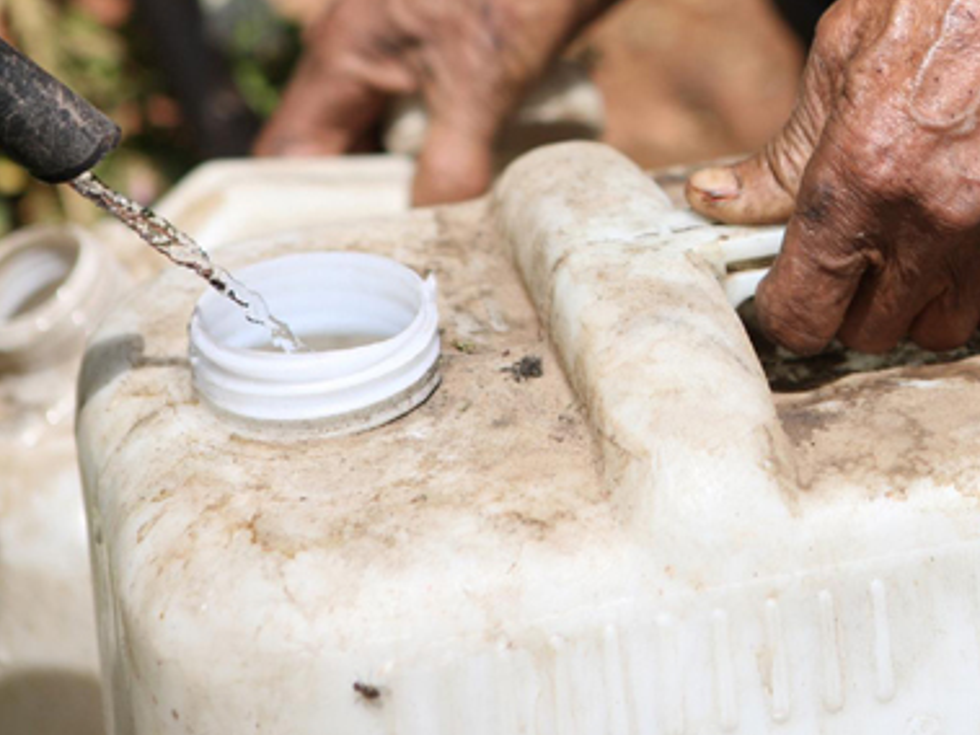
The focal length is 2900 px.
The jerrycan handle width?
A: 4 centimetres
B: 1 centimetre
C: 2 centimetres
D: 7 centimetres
A
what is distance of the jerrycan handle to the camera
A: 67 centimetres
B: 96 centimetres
A
